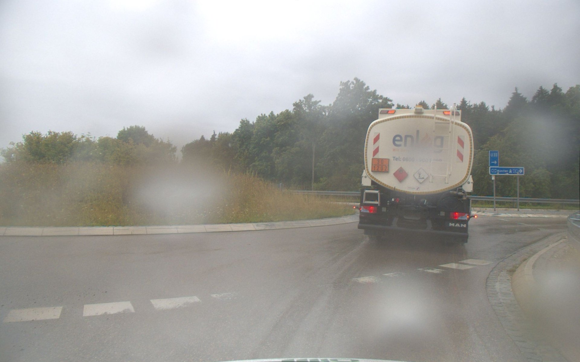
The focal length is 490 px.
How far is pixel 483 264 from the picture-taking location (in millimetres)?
10333

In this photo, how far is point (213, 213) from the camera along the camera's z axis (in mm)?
15481

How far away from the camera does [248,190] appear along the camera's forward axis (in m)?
15.6

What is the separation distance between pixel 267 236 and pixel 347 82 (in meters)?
6.19

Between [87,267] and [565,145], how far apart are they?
4233 cm

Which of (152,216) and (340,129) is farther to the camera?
(152,216)

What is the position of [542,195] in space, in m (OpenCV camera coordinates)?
(21.89, 1.48, 43.05)

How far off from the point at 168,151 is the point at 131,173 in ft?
4.27

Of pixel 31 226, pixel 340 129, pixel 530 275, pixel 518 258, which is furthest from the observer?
pixel 31 226

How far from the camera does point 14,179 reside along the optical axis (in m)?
16.1

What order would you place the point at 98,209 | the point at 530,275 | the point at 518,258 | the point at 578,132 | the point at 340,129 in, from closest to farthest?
the point at 530,275 → the point at 518,258 → the point at 340,129 → the point at 98,209 → the point at 578,132

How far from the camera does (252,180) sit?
15627 mm

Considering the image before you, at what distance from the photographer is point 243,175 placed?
15661mm

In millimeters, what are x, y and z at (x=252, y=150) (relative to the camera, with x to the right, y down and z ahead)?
(-1359, -852, 15626)

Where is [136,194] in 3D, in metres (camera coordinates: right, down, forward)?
(-4.84, 0.48, 14.89)

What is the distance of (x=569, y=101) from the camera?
43.6 meters

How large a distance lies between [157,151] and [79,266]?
3895 mm

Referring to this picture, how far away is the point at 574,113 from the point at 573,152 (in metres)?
3.25

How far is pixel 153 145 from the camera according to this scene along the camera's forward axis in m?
15.0

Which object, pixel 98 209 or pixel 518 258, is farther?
pixel 98 209

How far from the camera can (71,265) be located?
1395 cm

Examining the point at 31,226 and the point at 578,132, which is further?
the point at 578,132

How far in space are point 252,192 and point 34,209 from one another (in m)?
6.33
